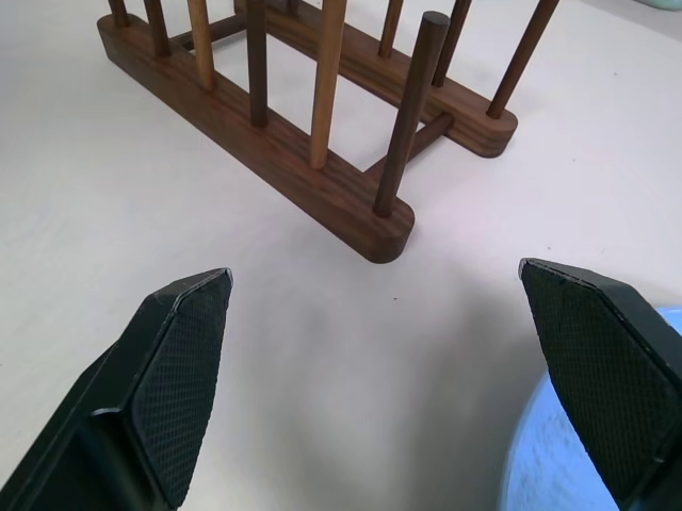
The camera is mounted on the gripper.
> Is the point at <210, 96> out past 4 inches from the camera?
Yep
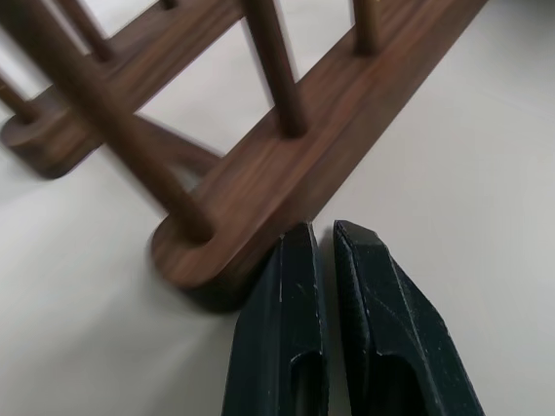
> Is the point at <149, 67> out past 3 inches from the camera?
Yep
